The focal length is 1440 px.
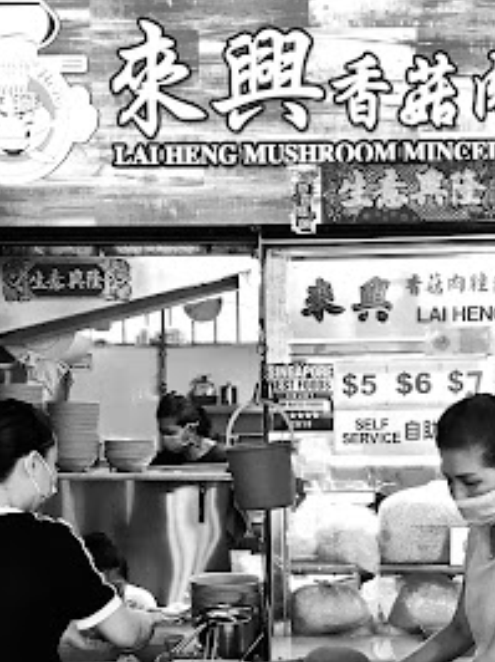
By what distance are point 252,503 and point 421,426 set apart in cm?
93

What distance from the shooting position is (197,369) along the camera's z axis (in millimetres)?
11325

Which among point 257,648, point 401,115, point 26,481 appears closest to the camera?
point 26,481

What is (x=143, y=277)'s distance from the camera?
22.9 ft

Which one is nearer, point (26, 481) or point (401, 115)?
point (26, 481)

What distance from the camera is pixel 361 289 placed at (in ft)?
15.5

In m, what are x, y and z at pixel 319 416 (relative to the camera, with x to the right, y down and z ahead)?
(0.23, 0.28, 4.67)

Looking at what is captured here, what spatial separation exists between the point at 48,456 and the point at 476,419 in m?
1.13

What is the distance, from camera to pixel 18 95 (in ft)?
16.9

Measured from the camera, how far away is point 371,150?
5.14 m

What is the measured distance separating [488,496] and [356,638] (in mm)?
1443

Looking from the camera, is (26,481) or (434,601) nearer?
(26,481)

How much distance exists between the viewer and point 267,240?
4.91m

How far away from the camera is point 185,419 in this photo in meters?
6.94

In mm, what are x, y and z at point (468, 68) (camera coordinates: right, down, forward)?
(769, -903, 5160)

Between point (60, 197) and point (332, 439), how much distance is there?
4.35 ft

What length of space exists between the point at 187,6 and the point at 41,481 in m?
2.22

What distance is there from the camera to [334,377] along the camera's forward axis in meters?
4.68

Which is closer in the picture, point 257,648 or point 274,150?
point 257,648

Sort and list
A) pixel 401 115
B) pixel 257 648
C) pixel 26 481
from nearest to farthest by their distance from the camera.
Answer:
pixel 26 481
pixel 257 648
pixel 401 115

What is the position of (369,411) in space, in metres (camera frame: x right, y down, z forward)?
(0.40, 0.26, 4.68)

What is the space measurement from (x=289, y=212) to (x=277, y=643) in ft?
5.14

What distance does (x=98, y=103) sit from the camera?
16.9 feet
